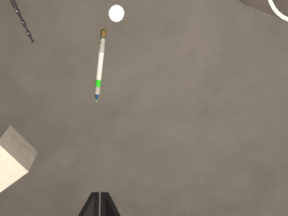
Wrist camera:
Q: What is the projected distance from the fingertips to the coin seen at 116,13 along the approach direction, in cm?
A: 25.5cm
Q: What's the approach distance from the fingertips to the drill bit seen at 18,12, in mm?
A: 254mm
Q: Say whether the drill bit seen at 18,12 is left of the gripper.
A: Yep
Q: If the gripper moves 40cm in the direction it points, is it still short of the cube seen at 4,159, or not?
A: Nope
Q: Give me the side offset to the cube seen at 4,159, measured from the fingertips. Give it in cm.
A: Left 12.7cm
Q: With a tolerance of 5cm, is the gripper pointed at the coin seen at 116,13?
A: Nope
